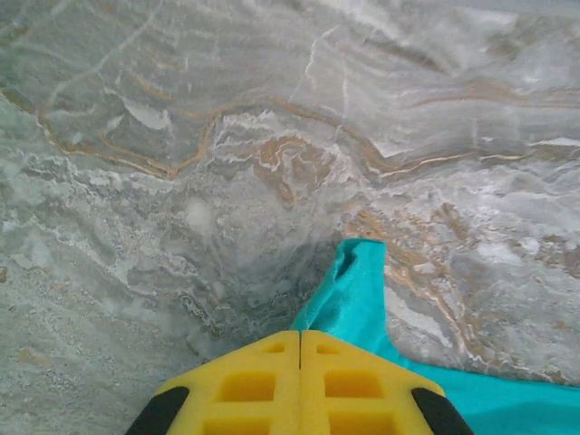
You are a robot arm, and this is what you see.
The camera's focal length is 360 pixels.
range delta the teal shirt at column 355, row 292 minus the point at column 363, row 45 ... -4.8 cm.
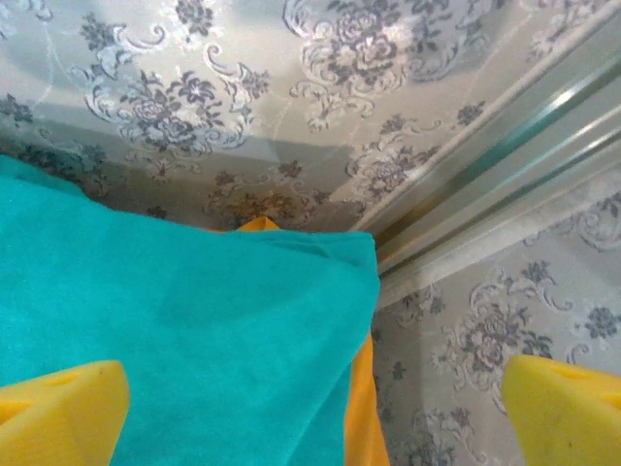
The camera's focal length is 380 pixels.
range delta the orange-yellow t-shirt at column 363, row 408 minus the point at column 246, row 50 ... 5.9 cm.
